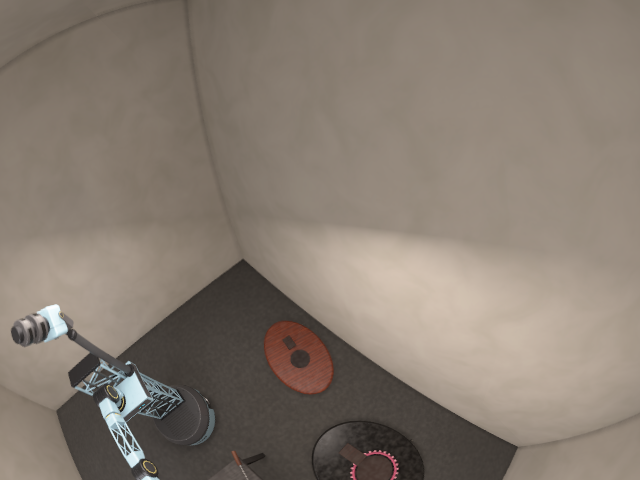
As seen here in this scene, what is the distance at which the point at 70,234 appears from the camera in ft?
4.007

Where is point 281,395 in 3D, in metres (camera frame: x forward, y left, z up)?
(1.955, 0.368, -1.485)

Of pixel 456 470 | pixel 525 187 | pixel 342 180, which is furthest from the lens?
pixel 456 470

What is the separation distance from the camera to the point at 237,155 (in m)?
1.750

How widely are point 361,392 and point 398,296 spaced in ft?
4.180

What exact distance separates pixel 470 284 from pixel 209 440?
2.498 meters

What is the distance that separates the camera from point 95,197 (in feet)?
4.344

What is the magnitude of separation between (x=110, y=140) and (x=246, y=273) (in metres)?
2.222

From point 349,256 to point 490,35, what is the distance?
1.345 metres

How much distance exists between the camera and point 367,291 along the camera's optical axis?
157.6cm

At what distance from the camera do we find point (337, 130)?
1.018m

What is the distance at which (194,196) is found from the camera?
2.151 meters

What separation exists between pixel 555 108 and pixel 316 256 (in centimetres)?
164.4

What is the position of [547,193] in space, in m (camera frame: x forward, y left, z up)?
(0.534, -0.752, 0.154)

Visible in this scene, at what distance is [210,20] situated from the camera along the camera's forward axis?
103.1cm

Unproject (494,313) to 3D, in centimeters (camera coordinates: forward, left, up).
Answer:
(92.8, -85.4, -36.0)

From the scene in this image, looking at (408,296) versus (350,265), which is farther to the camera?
(350,265)

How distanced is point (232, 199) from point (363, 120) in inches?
69.10

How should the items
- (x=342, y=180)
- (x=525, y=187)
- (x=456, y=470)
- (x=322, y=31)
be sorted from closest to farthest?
(x=525, y=187), (x=322, y=31), (x=342, y=180), (x=456, y=470)

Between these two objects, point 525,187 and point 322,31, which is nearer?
point 525,187

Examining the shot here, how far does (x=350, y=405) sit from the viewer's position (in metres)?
1.886

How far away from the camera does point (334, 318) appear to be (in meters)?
2.204

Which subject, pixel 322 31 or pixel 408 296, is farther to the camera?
pixel 408 296
